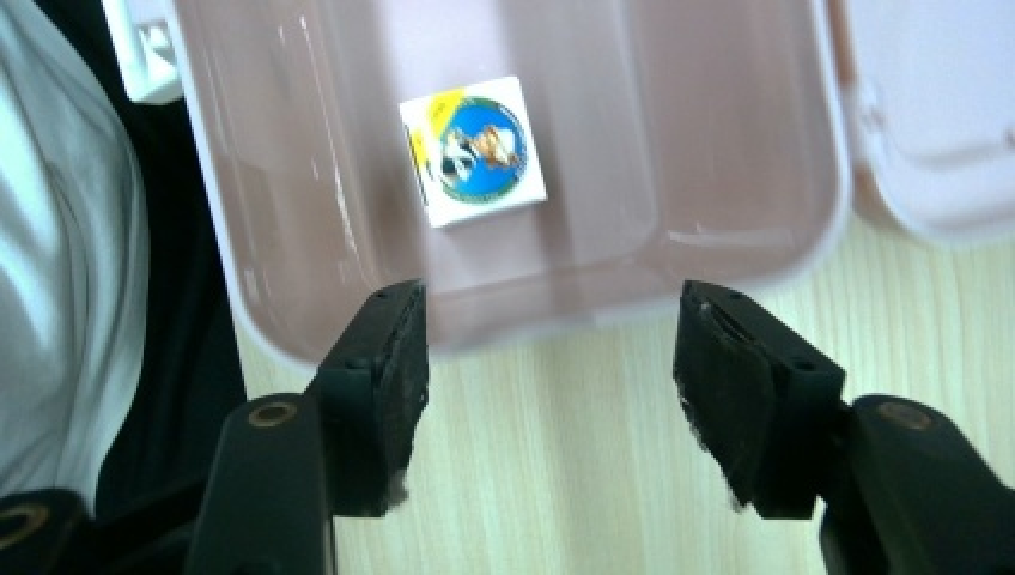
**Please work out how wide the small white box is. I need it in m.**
0.050 metres

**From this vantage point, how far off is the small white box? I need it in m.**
0.218 metres

